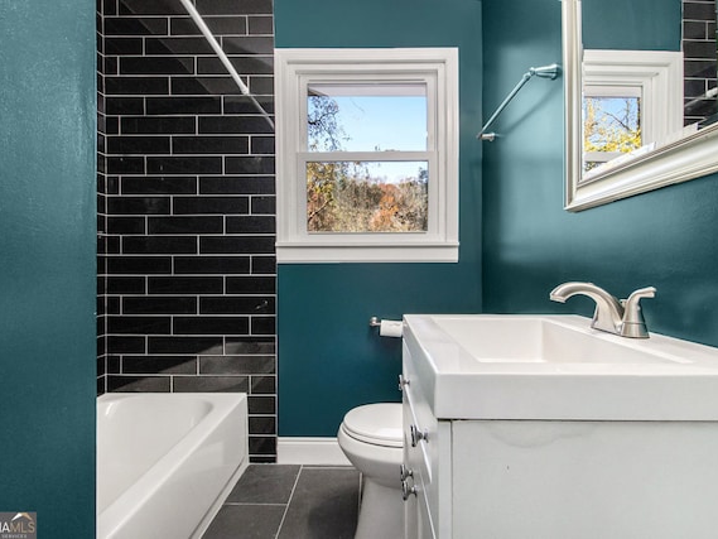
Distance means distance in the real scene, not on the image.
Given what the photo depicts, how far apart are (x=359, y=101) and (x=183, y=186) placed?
106 centimetres

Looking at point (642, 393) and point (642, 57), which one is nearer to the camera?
point (642, 393)

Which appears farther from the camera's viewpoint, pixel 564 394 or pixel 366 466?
pixel 366 466

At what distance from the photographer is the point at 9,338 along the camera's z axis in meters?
0.56

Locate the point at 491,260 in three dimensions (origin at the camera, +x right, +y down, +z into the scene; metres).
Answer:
(0.66, -0.04, 1.96)

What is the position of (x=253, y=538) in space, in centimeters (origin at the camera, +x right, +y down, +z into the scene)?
(-41, 104, 152)

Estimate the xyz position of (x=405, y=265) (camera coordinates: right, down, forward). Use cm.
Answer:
(25, -2, 209)

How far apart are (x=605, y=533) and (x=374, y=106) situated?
2.08 metres

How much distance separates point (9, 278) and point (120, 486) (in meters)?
1.67

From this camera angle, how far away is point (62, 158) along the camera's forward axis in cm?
67

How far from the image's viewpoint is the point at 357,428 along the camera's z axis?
1.45m

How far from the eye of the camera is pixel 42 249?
626mm

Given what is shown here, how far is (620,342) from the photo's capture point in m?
0.76

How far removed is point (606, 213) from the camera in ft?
3.38

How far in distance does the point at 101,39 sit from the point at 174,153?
691 mm

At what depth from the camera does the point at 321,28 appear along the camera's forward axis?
6.76 feet

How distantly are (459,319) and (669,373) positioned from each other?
0.64 m

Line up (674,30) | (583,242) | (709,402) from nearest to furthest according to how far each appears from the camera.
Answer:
(709,402), (674,30), (583,242)

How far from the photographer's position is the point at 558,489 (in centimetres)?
50

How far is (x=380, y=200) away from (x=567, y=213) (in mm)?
1076

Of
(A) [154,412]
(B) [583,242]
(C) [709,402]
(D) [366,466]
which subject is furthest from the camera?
(A) [154,412]

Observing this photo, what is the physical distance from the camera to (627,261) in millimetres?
945

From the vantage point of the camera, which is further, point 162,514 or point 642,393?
point 162,514
